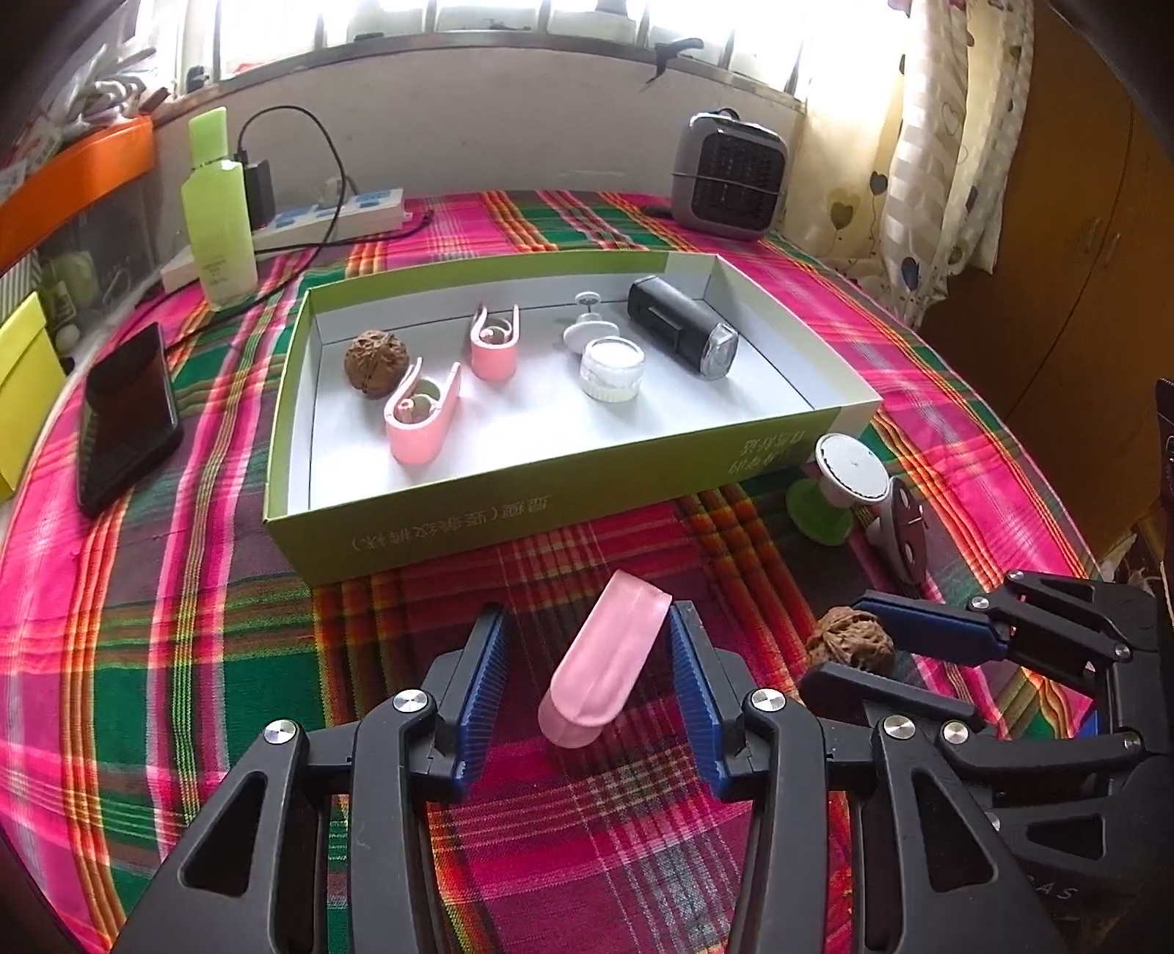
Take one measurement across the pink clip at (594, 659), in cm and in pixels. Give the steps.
Actual span ~ 1.7 cm
Endpoints: (570, 646), (635, 681)
Apparent span = sqrt((635 - 570)**2 + (681 - 646)**2) = 74 px
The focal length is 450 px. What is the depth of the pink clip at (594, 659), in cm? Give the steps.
Distance from the camera = focal length * actual span / apparent span = 450 * 1.7 / 74 = 10.3 cm
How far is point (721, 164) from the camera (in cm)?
33.4
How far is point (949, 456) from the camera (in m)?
0.217
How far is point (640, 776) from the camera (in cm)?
10.4
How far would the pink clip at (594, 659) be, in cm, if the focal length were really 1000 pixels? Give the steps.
Distance from the camera = focal length * actual span / apparent span = 1000 * 1.7 / 74 = 23.0 cm
